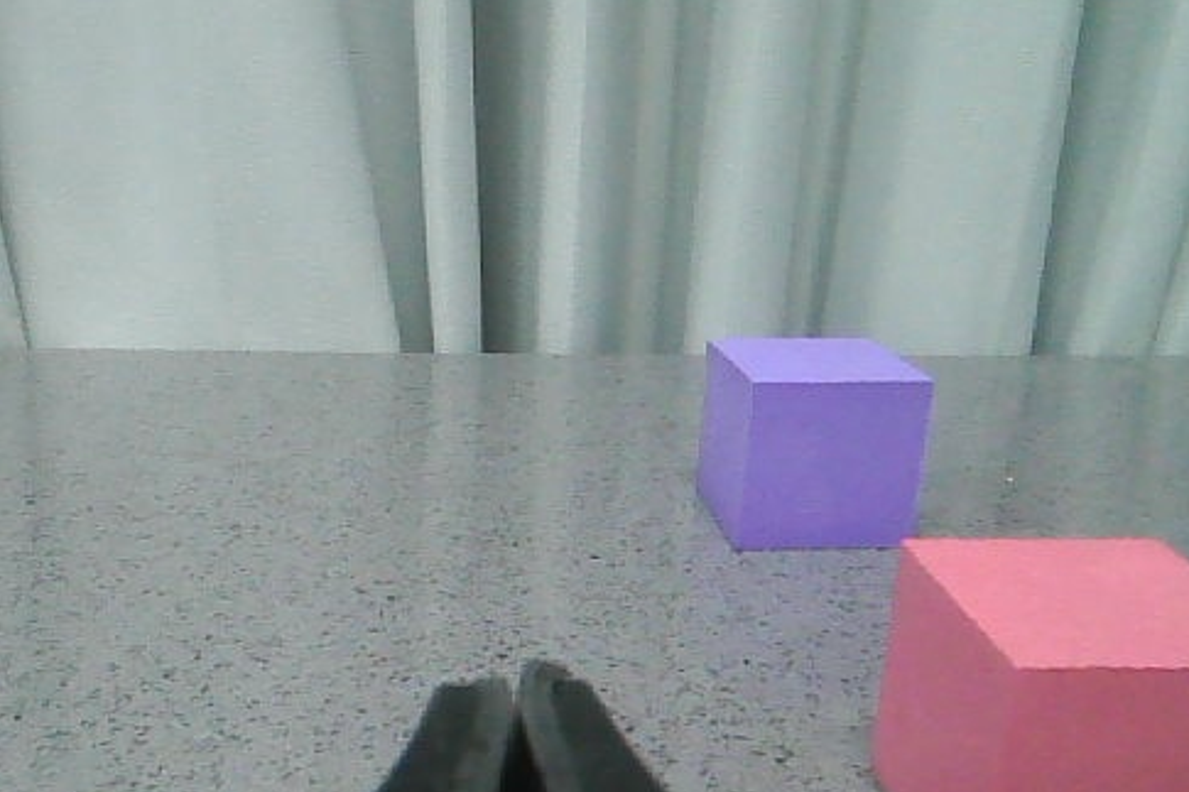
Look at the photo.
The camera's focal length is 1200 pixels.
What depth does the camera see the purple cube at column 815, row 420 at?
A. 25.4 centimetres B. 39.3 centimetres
B. 39.3 centimetres
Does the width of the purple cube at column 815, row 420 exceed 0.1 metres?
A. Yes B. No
B. No
